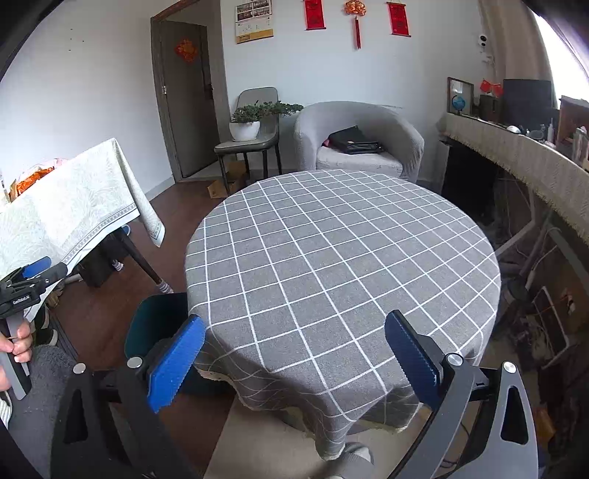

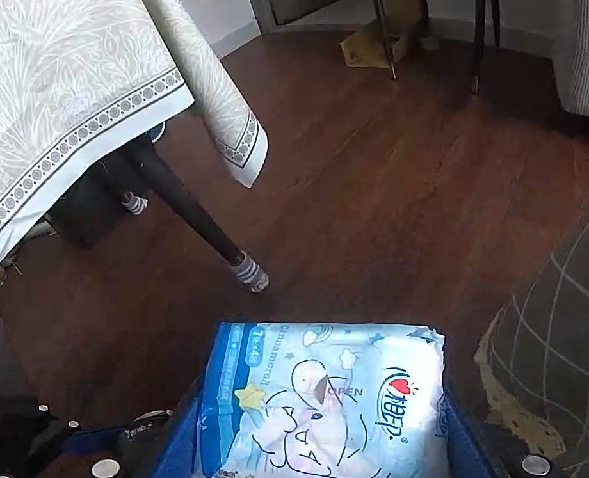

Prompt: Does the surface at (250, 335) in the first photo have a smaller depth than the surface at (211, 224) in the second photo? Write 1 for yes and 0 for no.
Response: 1

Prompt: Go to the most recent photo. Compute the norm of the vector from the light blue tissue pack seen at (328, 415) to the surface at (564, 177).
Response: 0.94 m

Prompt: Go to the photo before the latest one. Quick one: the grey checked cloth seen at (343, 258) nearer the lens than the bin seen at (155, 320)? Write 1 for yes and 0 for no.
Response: 1

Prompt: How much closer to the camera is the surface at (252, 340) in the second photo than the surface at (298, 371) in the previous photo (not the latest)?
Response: 0.05 m

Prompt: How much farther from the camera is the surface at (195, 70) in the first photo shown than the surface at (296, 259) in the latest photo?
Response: 1.09 m

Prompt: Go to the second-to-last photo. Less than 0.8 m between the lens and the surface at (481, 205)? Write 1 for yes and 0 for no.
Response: 0

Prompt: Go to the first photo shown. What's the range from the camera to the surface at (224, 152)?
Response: 1.38 m

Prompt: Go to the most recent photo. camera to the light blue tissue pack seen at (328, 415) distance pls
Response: 0.10 m

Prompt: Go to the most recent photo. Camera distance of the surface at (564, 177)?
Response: 0.77 m

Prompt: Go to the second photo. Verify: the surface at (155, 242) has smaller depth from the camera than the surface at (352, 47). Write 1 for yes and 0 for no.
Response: 1

